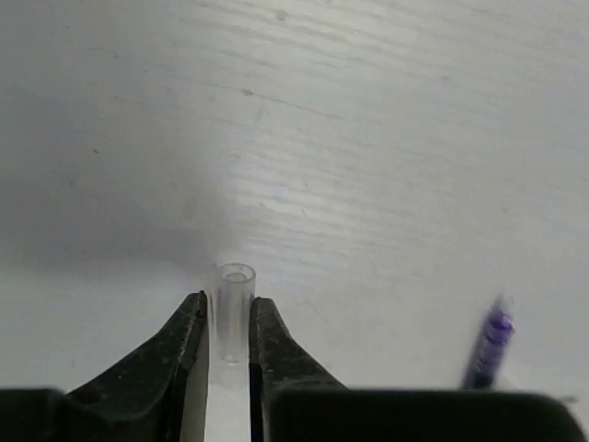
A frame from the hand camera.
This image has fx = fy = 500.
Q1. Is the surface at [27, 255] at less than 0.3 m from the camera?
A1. yep

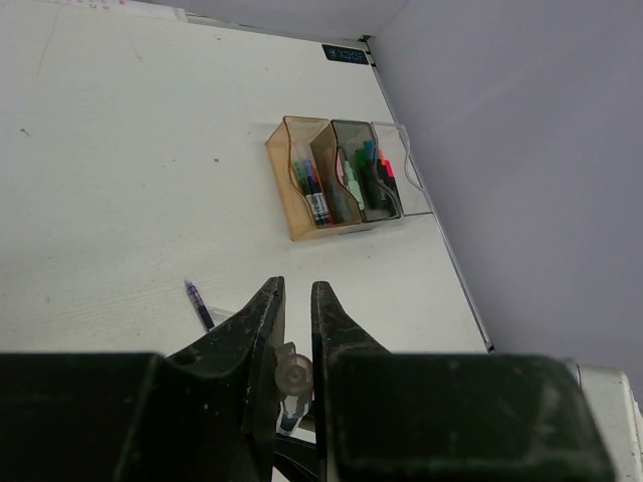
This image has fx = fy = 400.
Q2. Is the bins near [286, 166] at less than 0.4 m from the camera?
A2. nope

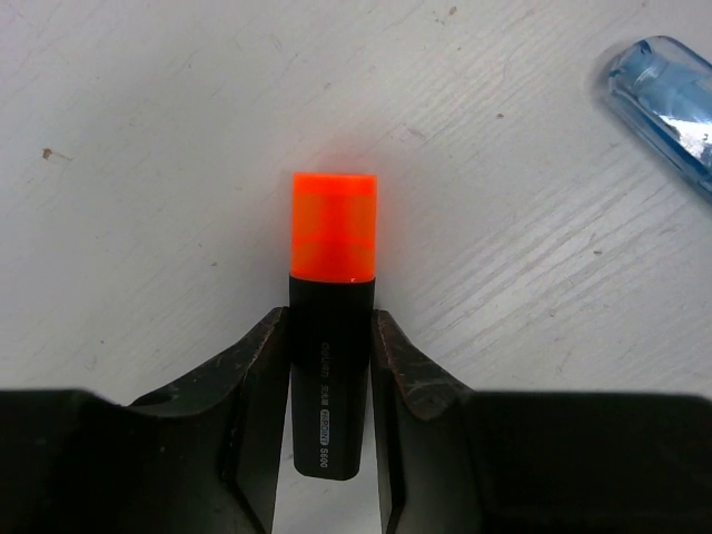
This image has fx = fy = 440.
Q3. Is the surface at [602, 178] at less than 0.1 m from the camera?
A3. nope

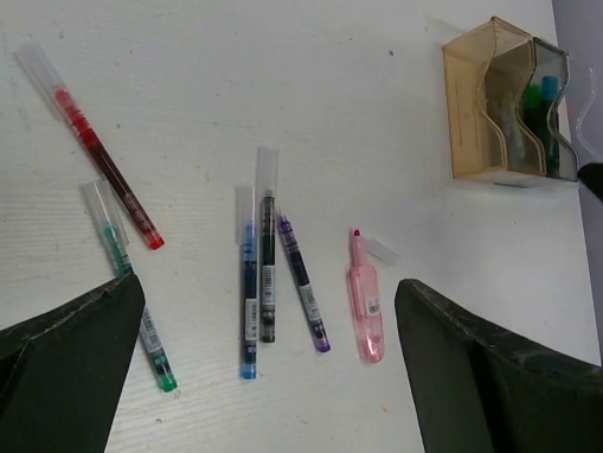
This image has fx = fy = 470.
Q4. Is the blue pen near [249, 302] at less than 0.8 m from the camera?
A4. yep

